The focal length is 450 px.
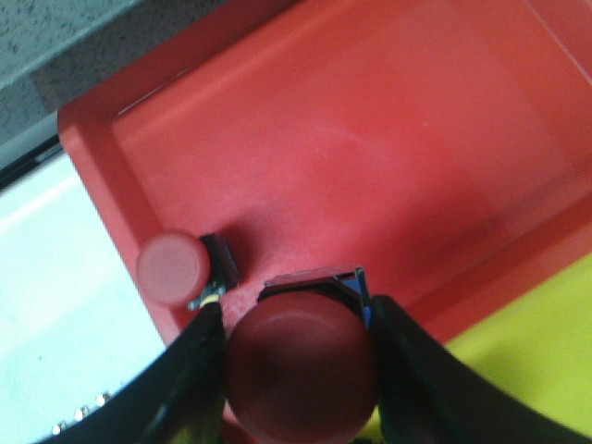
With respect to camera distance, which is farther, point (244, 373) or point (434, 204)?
point (434, 204)

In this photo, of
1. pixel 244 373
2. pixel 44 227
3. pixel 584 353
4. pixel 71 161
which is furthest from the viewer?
pixel 44 227

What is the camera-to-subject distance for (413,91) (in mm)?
305

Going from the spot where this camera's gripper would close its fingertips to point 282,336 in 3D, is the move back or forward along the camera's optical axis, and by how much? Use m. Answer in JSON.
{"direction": "back", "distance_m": 0.018}

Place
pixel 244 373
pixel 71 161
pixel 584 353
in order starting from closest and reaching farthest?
1. pixel 244 373
2. pixel 584 353
3. pixel 71 161

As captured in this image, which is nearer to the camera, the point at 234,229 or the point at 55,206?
the point at 234,229

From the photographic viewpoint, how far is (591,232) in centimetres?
24.8

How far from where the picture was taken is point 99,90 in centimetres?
29.6

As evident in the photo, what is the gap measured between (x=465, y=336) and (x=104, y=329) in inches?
9.26

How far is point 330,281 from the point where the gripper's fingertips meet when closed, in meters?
0.02

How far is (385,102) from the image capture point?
30.6 centimetres

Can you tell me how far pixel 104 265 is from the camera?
319 millimetres

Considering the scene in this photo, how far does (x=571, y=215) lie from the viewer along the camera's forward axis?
26.8cm

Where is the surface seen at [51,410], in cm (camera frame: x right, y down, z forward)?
(-16.3, 13.4, 30.9)

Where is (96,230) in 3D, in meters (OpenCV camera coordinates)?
(-0.139, 0.014, 0.324)

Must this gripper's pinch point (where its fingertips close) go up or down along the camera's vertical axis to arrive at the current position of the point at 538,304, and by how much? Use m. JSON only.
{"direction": "down", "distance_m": 0.024}

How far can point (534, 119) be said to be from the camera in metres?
0.29

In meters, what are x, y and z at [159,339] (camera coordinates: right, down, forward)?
(-0.090, 0.086, 0.307)

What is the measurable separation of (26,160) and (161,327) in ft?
0.56

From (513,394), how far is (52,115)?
0.34 metres

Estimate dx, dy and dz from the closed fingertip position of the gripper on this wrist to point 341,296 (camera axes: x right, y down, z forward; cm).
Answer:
(1.0, -1.0, 0.3)

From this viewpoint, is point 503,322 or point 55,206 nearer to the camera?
point 503,322

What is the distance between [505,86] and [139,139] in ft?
0.82

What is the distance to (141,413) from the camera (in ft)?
0.23

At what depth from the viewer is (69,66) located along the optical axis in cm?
25.1

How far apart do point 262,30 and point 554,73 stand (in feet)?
0.64

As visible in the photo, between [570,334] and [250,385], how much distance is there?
247 mm
